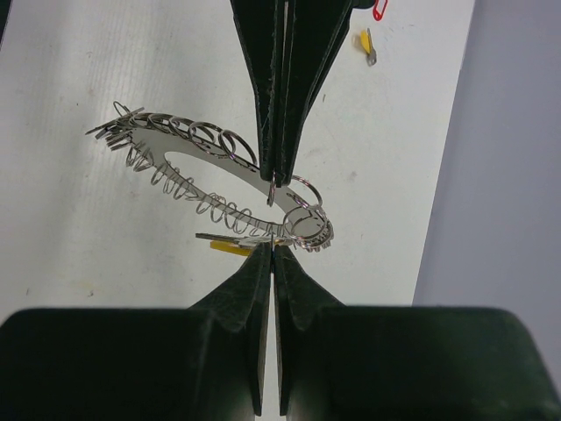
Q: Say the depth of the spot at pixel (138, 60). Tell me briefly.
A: Depth: 330mm.
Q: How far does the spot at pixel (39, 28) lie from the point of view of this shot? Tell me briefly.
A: 281mm from the camera.
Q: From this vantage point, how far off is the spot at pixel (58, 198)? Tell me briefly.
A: 301mm from the camera.
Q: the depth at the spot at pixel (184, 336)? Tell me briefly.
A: It's roughly 33mm from the lens.
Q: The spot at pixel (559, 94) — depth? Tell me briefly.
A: The camera is 578mm from the spot at pixel (559, 94).
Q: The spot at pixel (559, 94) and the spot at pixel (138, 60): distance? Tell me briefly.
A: Looks like 661mm.
